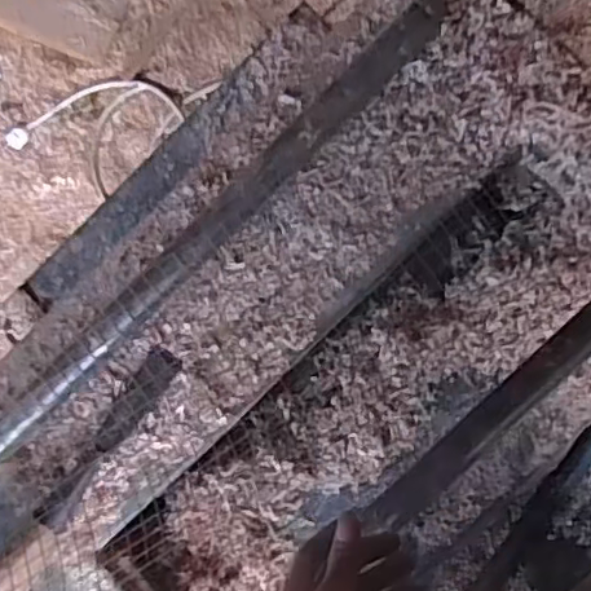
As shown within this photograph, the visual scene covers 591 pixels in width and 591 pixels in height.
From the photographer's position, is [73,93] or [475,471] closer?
[475,471]

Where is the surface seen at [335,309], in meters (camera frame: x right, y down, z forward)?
(0.035, 0.013, 0.629)

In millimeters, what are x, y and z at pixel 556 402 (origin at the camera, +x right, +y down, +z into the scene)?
(227, 94, 632)

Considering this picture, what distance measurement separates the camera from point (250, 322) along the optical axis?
645mm

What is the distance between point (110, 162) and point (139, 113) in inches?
4.58

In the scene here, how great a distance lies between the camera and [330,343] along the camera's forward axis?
2.266 feet

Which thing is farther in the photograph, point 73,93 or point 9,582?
point 73,93

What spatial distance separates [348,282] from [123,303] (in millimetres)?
185

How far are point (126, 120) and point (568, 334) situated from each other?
3.871 feet

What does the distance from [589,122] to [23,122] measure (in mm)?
1308

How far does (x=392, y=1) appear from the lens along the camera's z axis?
65.4cm

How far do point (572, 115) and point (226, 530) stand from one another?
1.521 feet

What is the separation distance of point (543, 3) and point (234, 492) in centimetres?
105.2

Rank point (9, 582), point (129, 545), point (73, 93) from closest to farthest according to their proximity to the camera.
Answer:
point (9, 582), point (129, 545), point (73, 93)

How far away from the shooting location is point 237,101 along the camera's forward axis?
2.807ft

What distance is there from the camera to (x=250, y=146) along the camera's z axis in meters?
0.67

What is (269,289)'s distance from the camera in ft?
2.12

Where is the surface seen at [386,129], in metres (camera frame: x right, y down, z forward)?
(0.077, -0.136, 0.636)

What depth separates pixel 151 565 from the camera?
0.67m

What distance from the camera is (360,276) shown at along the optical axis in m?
0.63

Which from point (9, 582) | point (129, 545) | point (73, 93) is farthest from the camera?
point (73, 93)

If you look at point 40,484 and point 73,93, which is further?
point 73,93

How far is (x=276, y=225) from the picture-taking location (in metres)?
0.65
